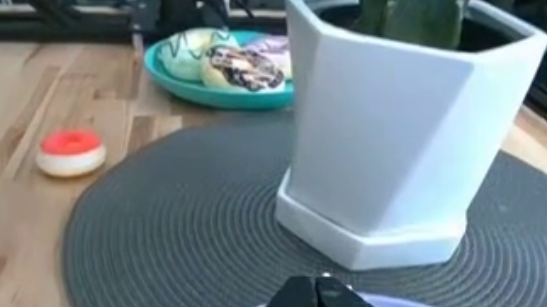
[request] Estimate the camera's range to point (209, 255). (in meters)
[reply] About 0.331 meters.
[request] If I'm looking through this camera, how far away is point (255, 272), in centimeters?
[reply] About 32.1 centimeters.
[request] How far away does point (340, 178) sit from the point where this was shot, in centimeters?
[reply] About 31.0 centimeters.
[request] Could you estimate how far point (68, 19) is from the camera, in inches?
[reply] About 28.0 inches.
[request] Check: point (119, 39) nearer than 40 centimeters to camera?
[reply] No.
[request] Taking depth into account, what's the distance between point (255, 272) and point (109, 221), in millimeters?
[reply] About 108 millimeters.
